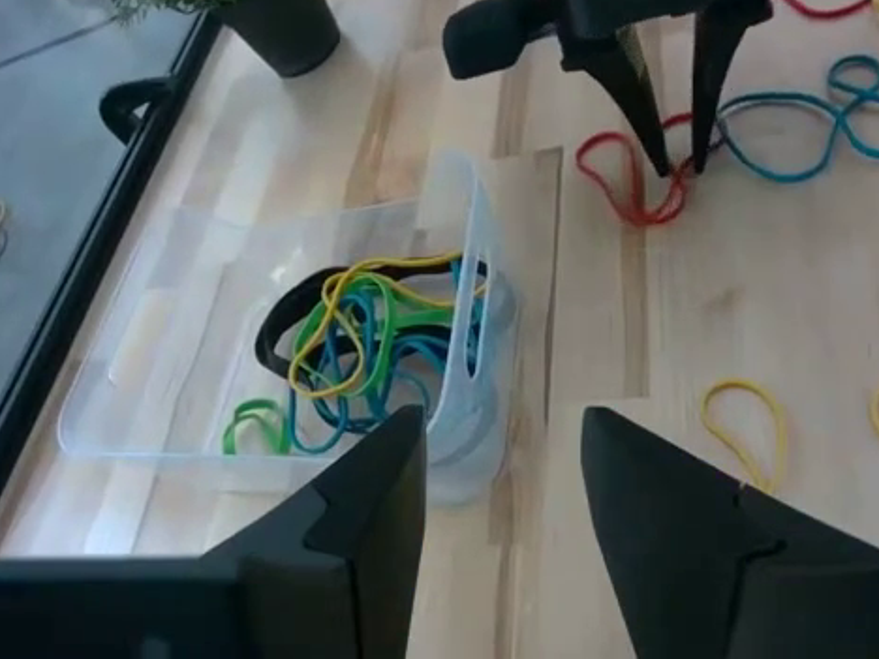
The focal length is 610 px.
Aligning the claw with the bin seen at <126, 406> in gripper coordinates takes 21.8 cm to the left and 12.5 cm down.
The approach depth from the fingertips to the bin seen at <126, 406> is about 24.9 cm.
